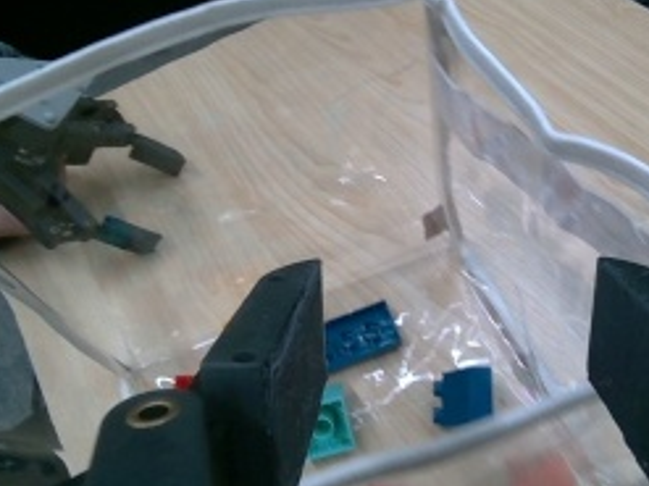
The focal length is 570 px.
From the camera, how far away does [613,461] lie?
0.293 metres

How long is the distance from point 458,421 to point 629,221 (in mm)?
173

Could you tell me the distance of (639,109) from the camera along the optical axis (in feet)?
1.439

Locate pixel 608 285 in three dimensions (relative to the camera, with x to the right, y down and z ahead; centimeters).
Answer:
(4.7, 0.7, 8.9)

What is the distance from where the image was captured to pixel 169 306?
0.418 m

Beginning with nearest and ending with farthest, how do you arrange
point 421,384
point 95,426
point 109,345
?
point 421,384 < point 95,426 < point 109,345

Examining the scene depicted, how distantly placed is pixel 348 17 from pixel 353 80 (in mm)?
98

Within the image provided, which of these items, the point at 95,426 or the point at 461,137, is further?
the point at 95,426

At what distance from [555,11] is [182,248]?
40.6cm

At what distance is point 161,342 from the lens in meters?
0.401

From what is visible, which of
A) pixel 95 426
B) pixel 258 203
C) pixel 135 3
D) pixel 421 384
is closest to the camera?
pixel 421 384

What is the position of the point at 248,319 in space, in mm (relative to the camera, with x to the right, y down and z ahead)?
(-10, 11, 84)

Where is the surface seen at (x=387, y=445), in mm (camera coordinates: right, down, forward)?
(37, 118, 328)

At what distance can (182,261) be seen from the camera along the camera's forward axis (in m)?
0.438

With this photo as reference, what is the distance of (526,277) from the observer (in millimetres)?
372

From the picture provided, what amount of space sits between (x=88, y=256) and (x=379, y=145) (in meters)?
0.239

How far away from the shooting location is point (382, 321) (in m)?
0.364

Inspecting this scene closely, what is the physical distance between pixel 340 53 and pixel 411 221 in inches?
8.39

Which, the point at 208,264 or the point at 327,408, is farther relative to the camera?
the point at 208,264

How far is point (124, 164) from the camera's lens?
0.511 m

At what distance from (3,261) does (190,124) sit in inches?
7.09

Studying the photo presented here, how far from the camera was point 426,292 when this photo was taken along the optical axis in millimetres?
381

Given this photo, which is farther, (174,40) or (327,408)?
(327,408)
